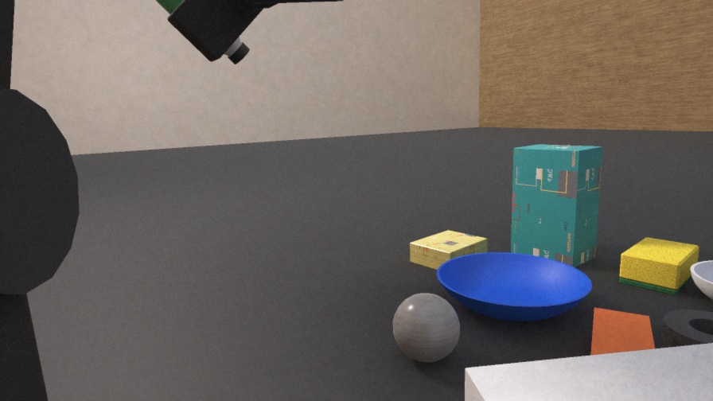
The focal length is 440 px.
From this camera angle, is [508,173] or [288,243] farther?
[508,173]

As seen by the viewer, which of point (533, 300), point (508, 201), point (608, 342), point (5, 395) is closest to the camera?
point (5, 395)

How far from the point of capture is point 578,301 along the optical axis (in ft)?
1.348

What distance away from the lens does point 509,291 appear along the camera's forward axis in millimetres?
503

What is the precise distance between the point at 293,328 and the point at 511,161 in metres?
1.440

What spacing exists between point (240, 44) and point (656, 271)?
582 millimetres

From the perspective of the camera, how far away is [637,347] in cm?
33.5

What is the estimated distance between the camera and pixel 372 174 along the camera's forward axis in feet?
4.901

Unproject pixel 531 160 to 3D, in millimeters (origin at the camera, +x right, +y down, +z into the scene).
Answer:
(235, -54, 594)

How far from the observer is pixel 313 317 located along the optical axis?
46.8 centimetres

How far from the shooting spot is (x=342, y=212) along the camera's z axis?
3.110 feet

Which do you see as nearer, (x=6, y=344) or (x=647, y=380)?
(x=6, y=344)

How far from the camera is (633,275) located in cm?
51.1

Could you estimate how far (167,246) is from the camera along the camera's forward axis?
0.754 meters

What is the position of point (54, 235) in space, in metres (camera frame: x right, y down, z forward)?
(-0.129, 0.015, 0.189)

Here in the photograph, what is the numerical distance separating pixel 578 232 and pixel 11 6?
58.9 centimetres

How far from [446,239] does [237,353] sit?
0.334 meters

